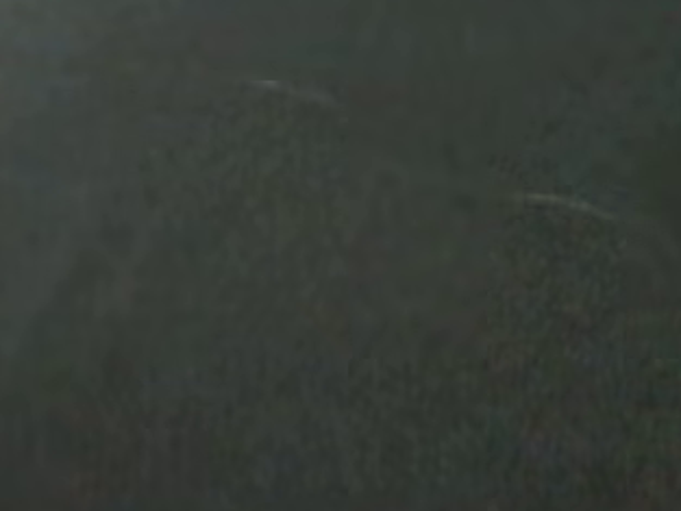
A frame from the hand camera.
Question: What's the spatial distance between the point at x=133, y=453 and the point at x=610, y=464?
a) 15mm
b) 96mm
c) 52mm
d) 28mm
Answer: b) 96mm

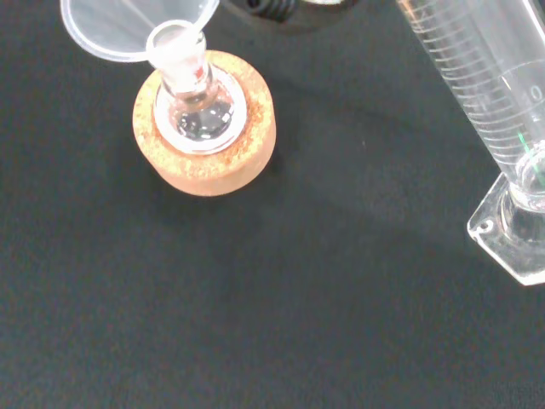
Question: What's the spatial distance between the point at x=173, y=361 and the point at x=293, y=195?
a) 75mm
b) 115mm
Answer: b) 115mm

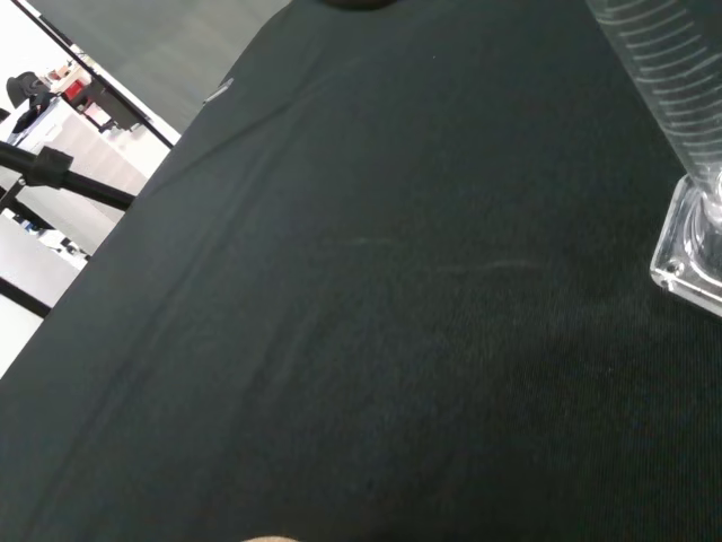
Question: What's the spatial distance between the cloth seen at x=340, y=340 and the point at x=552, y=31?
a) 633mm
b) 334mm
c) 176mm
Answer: c) 176mm

